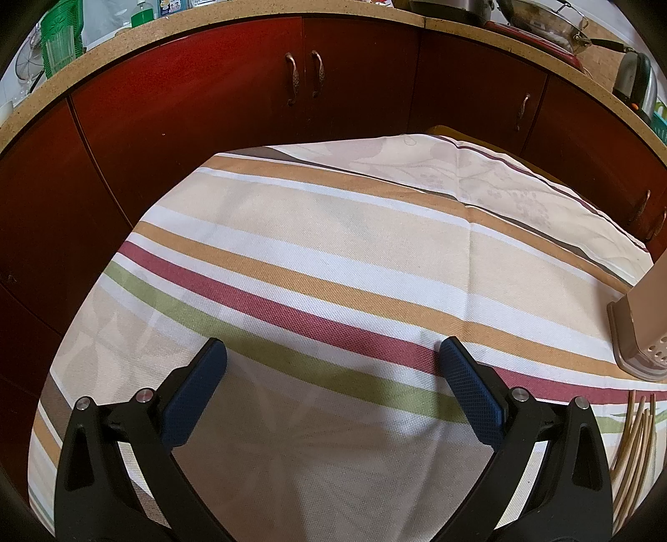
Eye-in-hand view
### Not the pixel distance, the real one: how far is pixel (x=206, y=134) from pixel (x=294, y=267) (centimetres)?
37.1 centimetres

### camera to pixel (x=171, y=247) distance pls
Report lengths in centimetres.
15.1 centimetres

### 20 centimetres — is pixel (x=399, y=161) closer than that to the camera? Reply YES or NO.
NO

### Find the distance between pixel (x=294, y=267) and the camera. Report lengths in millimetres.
142 millimetres

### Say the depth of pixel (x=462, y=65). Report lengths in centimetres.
43.8 centimetres

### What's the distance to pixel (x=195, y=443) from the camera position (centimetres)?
8.5 centimetres

